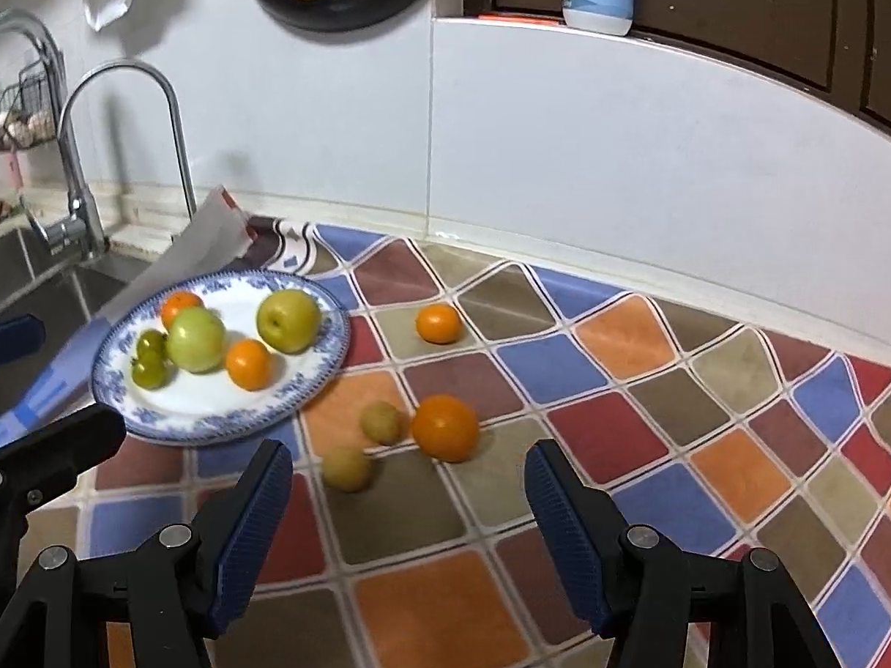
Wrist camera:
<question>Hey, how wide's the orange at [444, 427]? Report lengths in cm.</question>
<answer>3.9 centimetres</answer>
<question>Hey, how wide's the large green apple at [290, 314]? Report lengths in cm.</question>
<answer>4.8 centimetres</answer>
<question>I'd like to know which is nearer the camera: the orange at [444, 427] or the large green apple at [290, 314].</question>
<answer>the orange</answer>
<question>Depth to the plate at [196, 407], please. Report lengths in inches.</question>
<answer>11.5 inches</answer>
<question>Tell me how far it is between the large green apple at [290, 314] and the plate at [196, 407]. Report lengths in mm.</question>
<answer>97 millimetres</answer>
